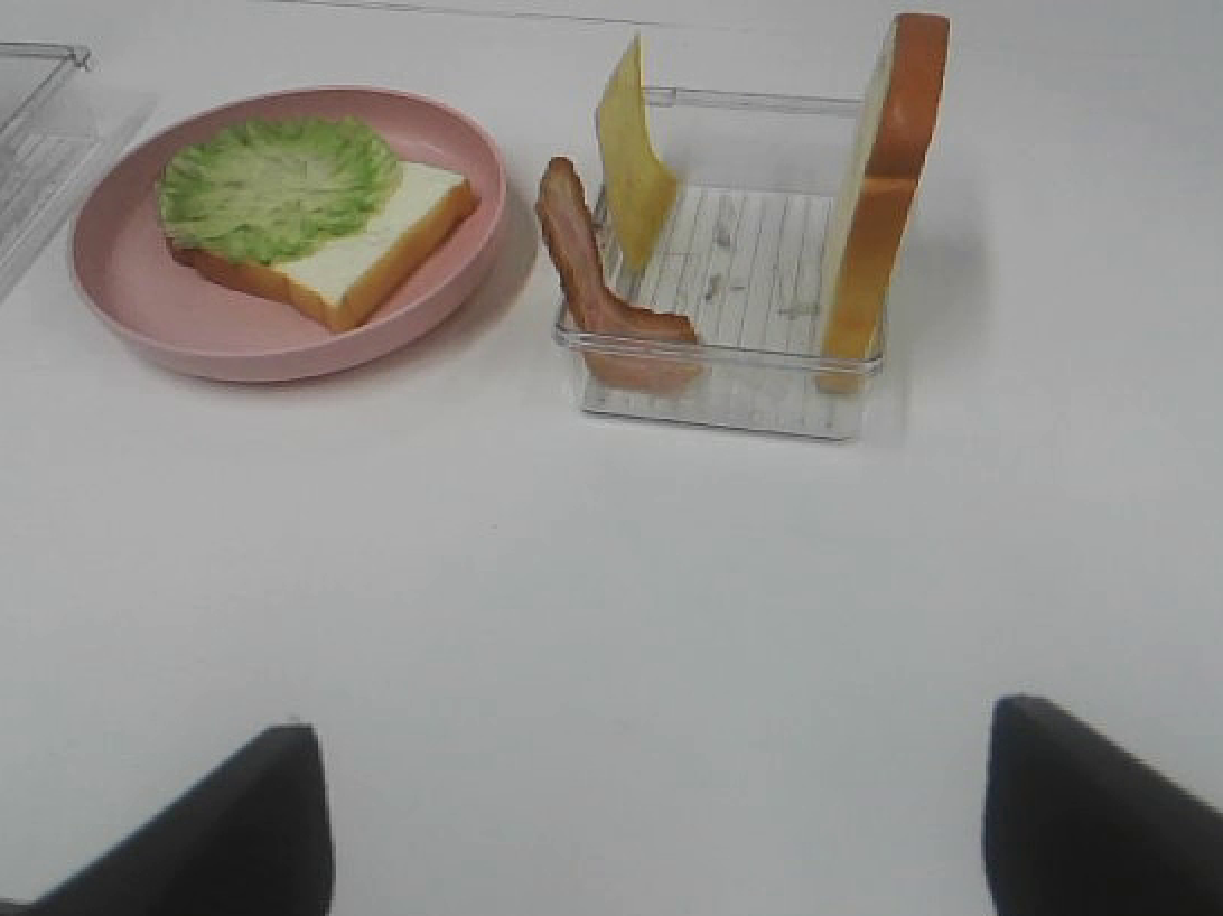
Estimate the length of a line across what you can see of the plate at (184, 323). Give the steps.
Physical span: about 20.0 cm
Opposite edges: (72, 234), (500, 234)
Apparent span = 500 - 72 = 428 px
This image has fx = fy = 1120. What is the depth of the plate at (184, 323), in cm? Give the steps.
Depth = focal length * physical span / apparent span = 1120 * 20.0 / 428 = 52.3 cm
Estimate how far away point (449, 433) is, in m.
0.479
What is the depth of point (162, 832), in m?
0.093
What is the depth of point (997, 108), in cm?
62.3
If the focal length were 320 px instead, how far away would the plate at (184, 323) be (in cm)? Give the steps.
Depth = focal length * physical span / apparent span = 320 * 20.0 / 428 = 15.0 cm
